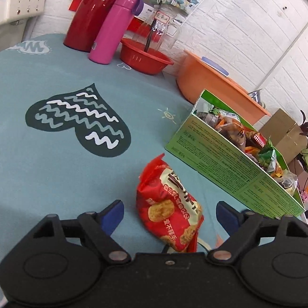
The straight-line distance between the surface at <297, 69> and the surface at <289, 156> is 48.6 centimeters.
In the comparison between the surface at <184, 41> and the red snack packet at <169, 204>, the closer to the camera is the red snack packet at <169, 204>.
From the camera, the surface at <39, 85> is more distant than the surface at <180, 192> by 8.7 centimeters.
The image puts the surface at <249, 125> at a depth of 38.4 centimeters.
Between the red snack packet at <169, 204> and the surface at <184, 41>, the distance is 60.8 centimeters.
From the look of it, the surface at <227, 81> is 38.2 centimeters from the camera.
